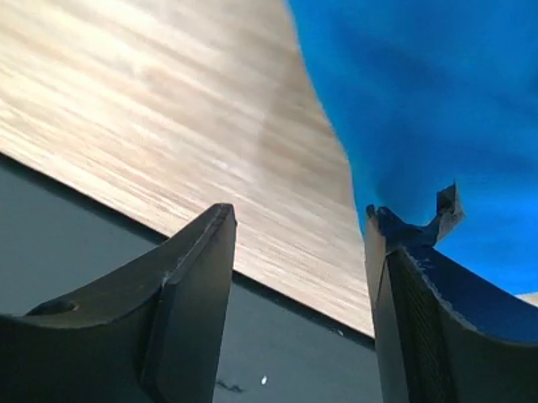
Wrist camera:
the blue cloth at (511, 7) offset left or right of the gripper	2.1 inches to the right
